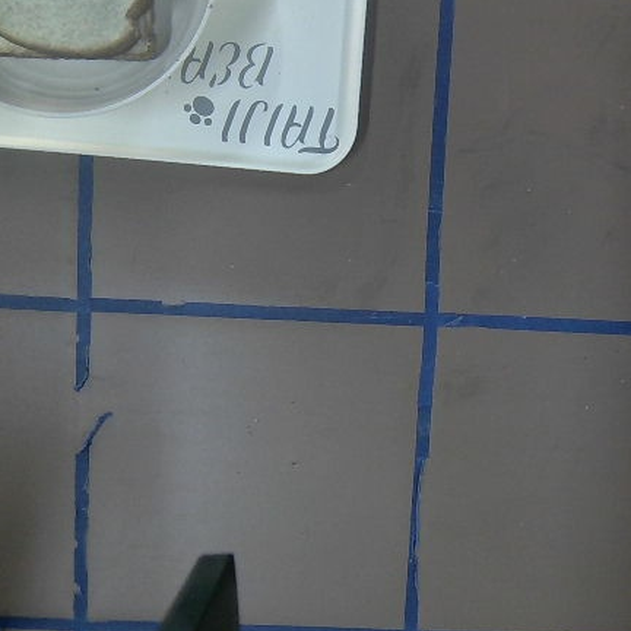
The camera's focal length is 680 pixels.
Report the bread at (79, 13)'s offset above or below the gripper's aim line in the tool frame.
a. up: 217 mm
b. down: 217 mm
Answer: a
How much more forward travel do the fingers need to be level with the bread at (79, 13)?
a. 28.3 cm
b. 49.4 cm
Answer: a
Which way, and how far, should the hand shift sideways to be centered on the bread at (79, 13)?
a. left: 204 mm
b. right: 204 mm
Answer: a
